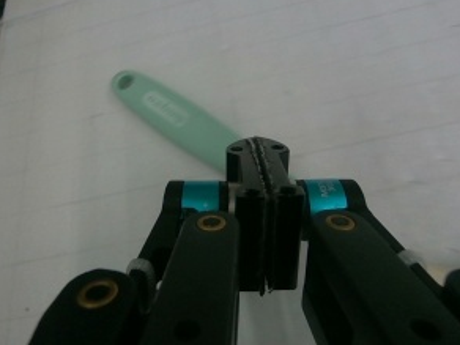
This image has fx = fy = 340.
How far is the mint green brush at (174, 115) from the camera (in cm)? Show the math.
Physical size ≈ 1.8 cm
Endpoints: (163, 133), (185, 99)
Size in pixels = √((185 − 163)² + (133 − 99)²) = 40 px
Distance = focal length × physical size / size in pixels = 340 × 1.8 / 40 = 15.3 cm
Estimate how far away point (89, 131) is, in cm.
15.2
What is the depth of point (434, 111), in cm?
12.8
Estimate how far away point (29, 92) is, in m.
0.17
